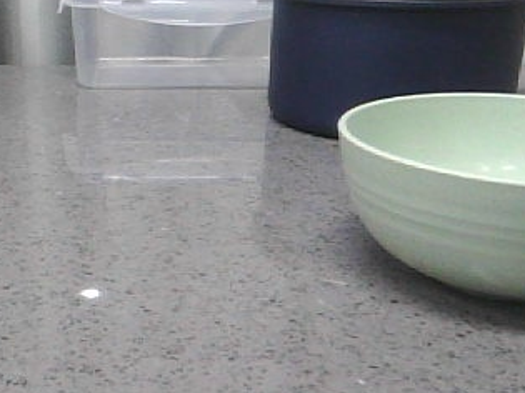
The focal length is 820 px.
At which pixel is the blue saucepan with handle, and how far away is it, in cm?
(377, 24), 47.3 cm
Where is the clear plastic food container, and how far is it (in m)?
(185, 32), 0.816 m
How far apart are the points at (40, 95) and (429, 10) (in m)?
0.415
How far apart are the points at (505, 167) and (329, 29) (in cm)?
16.4
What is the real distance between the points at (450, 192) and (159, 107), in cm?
40.8
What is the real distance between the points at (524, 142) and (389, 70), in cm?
13.2
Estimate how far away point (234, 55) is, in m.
0.772
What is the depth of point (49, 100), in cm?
78.5
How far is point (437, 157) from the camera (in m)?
0.374
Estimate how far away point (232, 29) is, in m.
0.766
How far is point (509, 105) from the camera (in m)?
0.367
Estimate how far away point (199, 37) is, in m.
0.806
